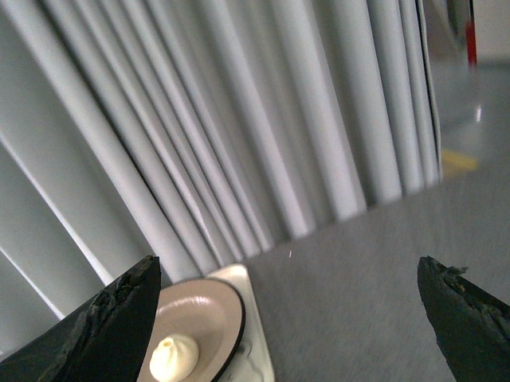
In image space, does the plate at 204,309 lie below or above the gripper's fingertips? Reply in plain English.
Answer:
The plate at 204,309 appears below the gripper's fingertips in the frame.
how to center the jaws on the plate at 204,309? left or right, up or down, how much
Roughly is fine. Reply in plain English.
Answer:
3 inches to the left and 13 inches down should do it.
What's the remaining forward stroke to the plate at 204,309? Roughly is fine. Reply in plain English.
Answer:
Something like 10 inches.
